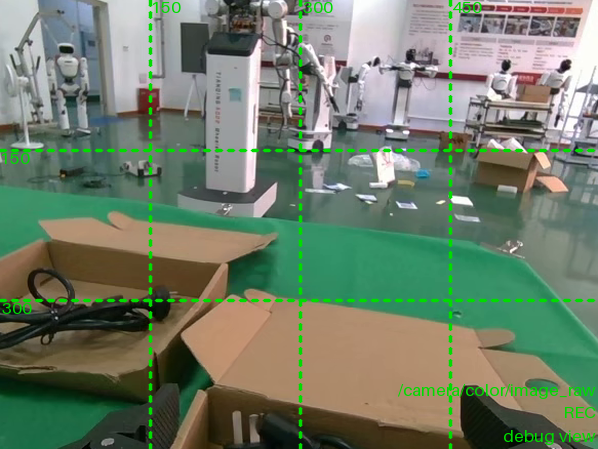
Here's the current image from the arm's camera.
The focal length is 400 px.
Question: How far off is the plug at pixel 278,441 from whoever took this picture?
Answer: Around 0.9 feet.

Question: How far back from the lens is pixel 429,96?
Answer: Around 22.4 feet.

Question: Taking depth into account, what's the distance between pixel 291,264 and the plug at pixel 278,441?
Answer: Around 1.2 feet.

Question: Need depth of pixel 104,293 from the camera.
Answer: Around 1.6 feet.

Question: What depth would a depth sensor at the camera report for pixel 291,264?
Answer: Around 2.0 feet.

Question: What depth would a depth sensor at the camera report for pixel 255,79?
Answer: Around 8.4 feet.

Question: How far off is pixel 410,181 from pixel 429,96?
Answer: Around 10.1 feet.

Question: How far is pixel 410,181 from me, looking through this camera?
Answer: Around 14.5 feet.

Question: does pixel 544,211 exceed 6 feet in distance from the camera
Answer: Yes.

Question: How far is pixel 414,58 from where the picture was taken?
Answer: Around 22.0 feet.

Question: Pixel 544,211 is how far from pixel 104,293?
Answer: Around 13.6 feet.

